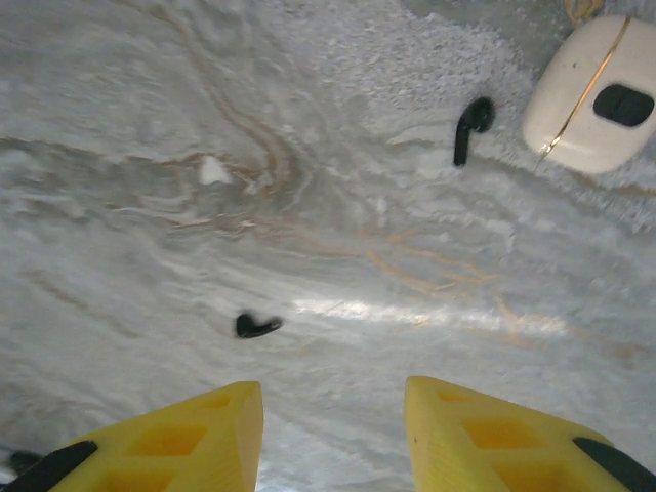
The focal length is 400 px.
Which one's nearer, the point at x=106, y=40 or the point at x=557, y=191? the point at x=557, y=191
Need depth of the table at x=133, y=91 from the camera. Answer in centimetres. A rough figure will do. 24 centimetres
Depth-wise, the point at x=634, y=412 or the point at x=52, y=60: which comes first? the point at x=634, y=412
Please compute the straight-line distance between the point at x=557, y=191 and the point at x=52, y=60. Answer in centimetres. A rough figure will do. 31 centimetres
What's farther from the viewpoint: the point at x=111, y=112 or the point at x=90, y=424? the point at x=90, y=424
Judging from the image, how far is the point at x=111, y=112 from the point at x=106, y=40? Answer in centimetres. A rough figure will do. 4 centimetres
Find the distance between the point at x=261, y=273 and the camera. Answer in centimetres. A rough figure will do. 26 centimetres
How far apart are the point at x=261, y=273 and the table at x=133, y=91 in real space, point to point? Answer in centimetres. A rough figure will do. 14 centimetres
